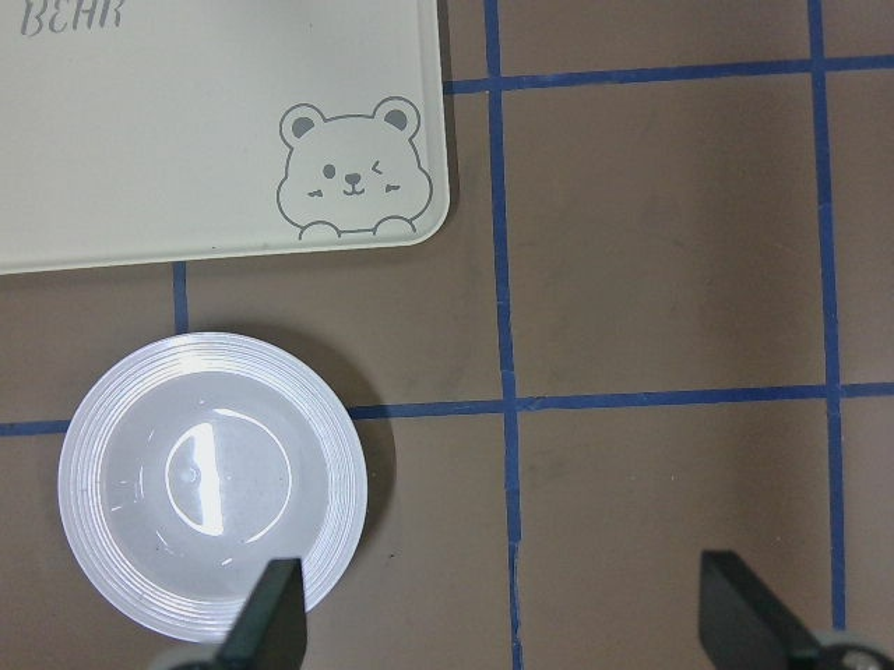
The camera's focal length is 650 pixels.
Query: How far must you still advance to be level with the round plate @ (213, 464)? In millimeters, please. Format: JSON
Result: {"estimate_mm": 318}
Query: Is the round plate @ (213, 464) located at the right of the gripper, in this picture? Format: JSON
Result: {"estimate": false}
